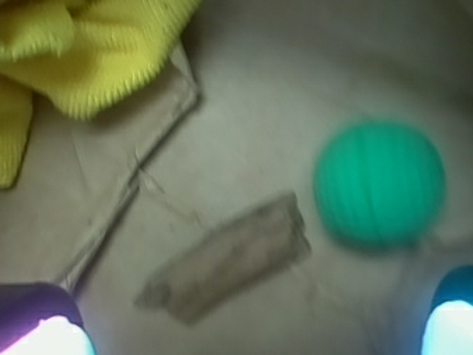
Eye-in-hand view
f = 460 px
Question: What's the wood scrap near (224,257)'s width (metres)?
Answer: The true width of the wood scrap near (224,257) is 0.023 m.

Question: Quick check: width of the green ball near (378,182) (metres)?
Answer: From the image, the width of the green ball near (378,182) is estimated at 0.044 m.

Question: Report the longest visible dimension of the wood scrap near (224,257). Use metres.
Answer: In real life, the wood scrap near (224,257) is about 0.065 m long.

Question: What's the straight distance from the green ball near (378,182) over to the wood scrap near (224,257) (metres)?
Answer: The actual distance between the green ball near (378,182) and the wood scrap near (224,257) is close to 0.059 m.

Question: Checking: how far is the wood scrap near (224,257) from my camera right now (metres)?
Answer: From the lens, the wood scrap near (224,257) is about 0.163 m away.

